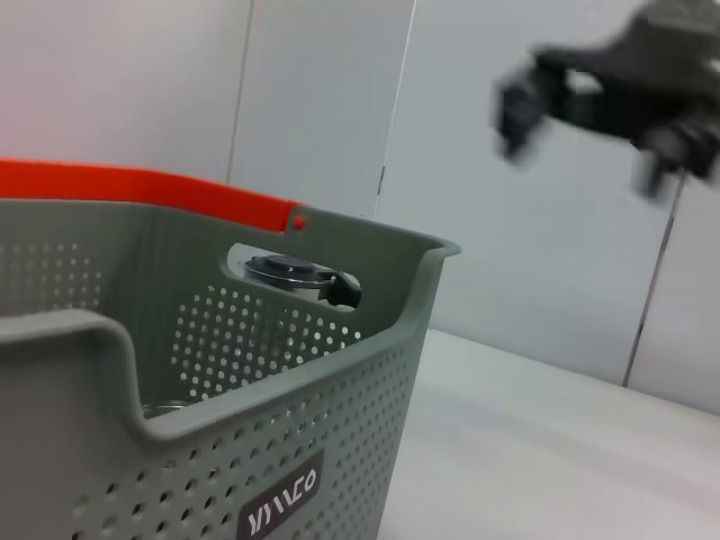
The spot at pixel column 505, row 317 or the spot at pixel column 161, row 88, farther from camera? Return JSON.
Answer: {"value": "spot at pixel column 505, row 317"}
So how far away from us is the spot at pixel column 268, row 132 in this picture (cm)? Return JSON.
Answer: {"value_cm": 70.7}
the spot at pixel column 438, row 407 or the spot at pixel column 487, row 128 nearer to camera
Return JSON.
Answer: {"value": "spot at pixel column 438, row 407"}
Determine the distance from the spot at pixel column 487, row 128 to the spot at pixel column 505, row 317. Give it in cm. Return JSON.
Answer: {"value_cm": 25.3}
I want to know how far the spot at pixel column 120, row 264 is from the camera. Give it in cm. Return JSON.
Answer: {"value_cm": 48.7}
Please determine how far apart the spot at pixel column 424, row 426 and the spot at pixel column 120, row 264 are. Give it in cm. Return JSON.
Answer: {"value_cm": 29.7}
